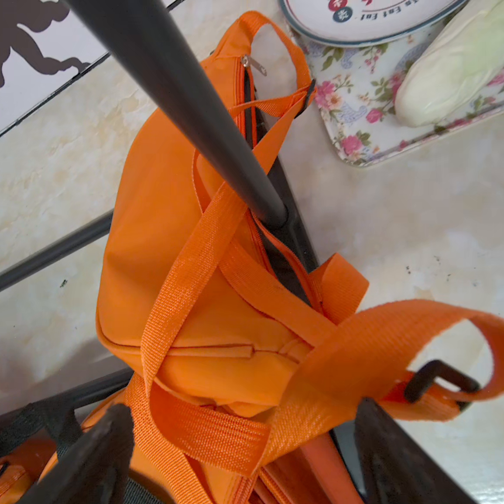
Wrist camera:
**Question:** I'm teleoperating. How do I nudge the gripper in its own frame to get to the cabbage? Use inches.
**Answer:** Right by 6.8 in, up by 4.6 in, forward by 8.1 in

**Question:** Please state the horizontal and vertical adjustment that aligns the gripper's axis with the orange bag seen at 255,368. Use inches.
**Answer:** Right by 0.2 in, down by 1.4 in

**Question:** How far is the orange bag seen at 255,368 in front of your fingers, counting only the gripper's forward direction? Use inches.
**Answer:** Approximately 2.1 in

